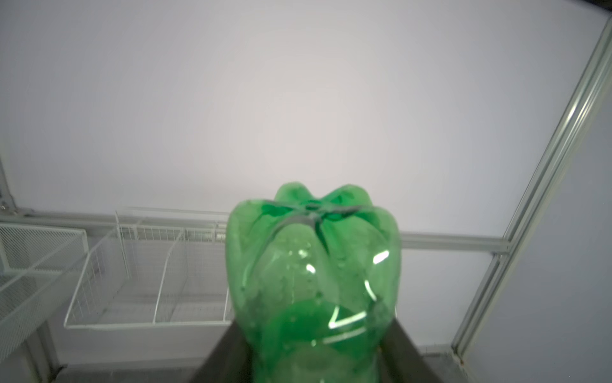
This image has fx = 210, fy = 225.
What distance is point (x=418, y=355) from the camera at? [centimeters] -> 6.1 cm
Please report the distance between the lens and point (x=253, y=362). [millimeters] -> 61 mm
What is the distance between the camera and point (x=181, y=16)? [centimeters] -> 36.5 cm
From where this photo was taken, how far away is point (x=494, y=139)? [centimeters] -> 52.9 cm
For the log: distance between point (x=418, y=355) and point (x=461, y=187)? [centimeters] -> 62.0 cm
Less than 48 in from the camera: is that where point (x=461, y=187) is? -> yes
